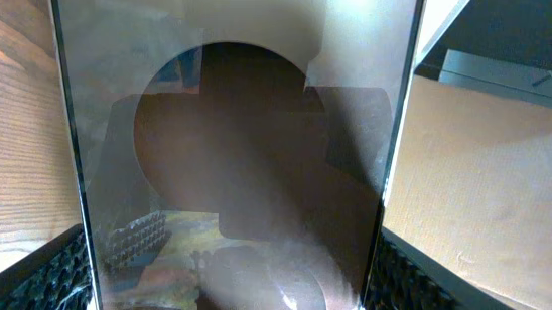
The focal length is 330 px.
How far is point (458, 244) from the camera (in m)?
0.676
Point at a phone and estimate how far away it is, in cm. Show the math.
Location: (235, 48)
Endpoints: (71, 128), (399, 128)
Span in the image = 399 - 71 = 328 px
Real span: about 7.8 cm
Distance from the camera = focal length * real span / span in the image = 330 * 7.8 / 328 = 7.8 cm
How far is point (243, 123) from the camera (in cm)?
7.8
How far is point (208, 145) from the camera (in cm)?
8.0
